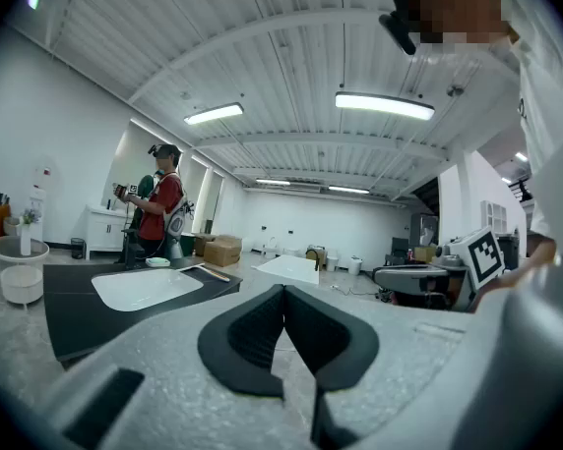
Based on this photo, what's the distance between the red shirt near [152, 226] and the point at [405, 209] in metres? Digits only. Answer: 6.32
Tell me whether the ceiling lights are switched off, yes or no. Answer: No, they are on.
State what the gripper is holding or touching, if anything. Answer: Nothing, as far as can be seen.
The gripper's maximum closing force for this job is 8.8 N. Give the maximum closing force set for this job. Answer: 8.8 N
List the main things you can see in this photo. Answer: Two people, a dark table with a white tray-like item on it, cardboard boxes, a white cabinet, a black-and-white square marker, ceiling lights and black gripper jaws are in view.
